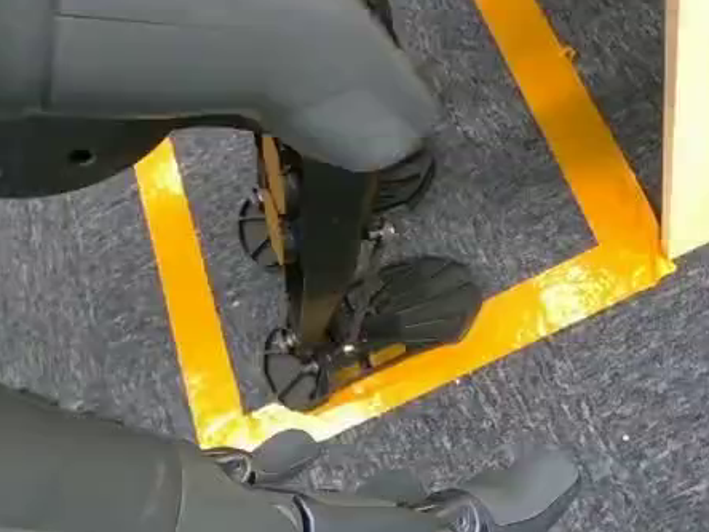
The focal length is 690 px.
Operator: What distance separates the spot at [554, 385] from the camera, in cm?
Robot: 64.8 cm
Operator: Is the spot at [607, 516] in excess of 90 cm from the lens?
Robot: nope
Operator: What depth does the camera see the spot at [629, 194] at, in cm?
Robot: 68.6 cm
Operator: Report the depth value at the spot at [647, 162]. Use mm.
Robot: 692 mm
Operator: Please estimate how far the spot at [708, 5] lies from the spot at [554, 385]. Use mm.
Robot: 388 mm
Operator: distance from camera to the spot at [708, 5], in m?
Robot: 0.351 m
